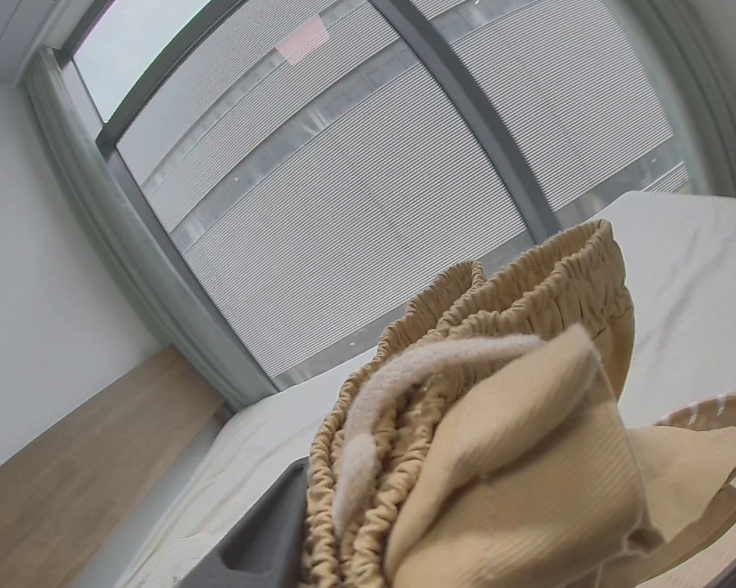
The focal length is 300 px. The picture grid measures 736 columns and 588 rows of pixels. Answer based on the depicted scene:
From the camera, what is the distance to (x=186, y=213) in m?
1.260

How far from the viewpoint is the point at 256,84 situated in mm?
1052

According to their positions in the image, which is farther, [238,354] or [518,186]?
[238,354]

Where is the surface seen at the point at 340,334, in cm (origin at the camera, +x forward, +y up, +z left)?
(128.8, -17.3, 11.9)

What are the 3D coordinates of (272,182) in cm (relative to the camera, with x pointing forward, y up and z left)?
(117.3, 46.5, 39.0)

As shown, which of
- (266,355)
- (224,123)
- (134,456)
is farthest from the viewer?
(266,355)

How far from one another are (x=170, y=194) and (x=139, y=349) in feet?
2.472

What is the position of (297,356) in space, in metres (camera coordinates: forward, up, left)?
(1.340, -0.285, 0.320)

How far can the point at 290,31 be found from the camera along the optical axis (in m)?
0.963

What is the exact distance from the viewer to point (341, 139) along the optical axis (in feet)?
3.598

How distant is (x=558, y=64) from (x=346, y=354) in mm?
1414

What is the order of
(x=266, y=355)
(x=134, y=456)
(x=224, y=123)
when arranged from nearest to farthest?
(x=134, y=456)
(x=224, y=123)
(x=266, y=355)

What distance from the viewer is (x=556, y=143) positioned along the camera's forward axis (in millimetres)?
916

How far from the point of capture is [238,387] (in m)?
1.307

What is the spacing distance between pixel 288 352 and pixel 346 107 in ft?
3.499

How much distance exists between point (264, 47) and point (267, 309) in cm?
114.0

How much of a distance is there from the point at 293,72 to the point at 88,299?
132.8cm

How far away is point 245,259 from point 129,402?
0.779m

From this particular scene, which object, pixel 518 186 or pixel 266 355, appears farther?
pixel 266 355

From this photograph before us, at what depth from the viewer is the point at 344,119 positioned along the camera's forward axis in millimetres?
1072

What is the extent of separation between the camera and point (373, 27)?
0.944 meters

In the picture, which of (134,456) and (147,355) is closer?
(134,456)

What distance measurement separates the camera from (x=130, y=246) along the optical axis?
1.121m
